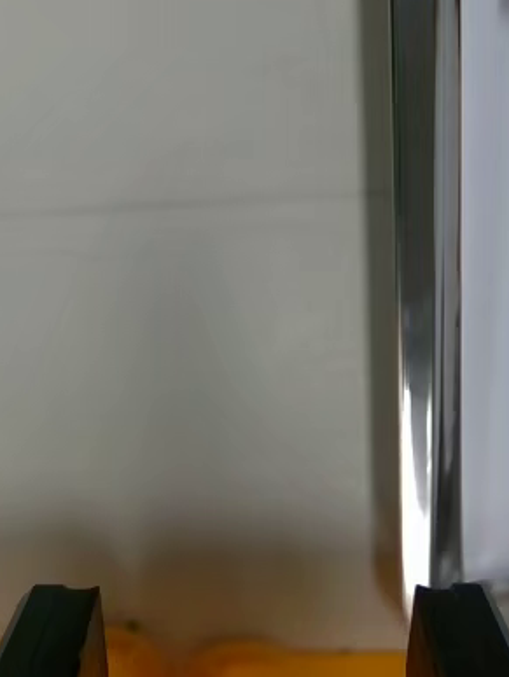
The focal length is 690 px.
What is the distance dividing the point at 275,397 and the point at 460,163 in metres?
0.106

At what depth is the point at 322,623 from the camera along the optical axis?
31.0cm

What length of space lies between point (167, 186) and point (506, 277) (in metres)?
0.119

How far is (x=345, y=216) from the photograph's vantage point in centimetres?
22.8

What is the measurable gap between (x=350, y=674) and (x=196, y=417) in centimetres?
13.5

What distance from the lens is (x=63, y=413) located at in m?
0.264

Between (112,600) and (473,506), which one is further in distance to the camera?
(112,600)

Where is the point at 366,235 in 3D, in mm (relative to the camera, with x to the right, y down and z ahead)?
(38, -35, 231)

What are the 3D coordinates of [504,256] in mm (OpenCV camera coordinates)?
(85, -28, 232)

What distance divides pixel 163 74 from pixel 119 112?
0.062 ft

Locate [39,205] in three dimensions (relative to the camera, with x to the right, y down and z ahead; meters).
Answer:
(-0.072, -0.045, 0.229)

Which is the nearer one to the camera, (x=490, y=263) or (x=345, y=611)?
(x=490, y=263)

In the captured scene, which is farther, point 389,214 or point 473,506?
point 473,506

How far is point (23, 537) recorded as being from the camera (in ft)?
0.953

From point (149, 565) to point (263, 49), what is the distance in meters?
0.212

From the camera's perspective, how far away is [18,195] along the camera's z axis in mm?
227

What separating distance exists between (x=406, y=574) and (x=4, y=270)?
196 millimetres

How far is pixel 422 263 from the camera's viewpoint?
0.233 m

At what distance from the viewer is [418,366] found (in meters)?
0.252

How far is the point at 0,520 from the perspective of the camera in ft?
0.946

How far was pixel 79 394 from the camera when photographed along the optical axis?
260 mm

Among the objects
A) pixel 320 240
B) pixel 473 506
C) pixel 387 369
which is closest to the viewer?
pixel 320 240

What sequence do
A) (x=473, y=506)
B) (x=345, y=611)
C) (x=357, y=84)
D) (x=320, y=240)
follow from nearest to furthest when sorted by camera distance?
(x=357, y=84) → (x=320, y=240) → (x=473, y=506) → (x=345, y=611)
